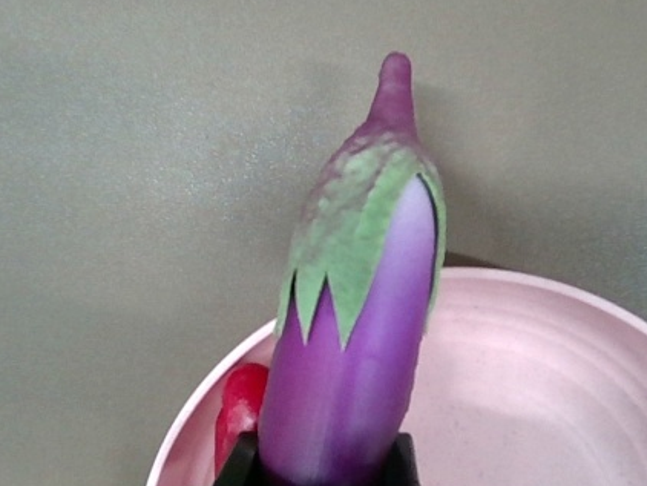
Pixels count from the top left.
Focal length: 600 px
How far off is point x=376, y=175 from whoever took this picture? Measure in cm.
13.0
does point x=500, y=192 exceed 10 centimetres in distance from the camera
Yes
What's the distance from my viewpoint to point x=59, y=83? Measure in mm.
205
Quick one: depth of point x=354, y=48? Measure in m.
0.193
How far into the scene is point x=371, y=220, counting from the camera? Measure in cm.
12.7
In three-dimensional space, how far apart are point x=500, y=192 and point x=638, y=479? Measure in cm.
10.5
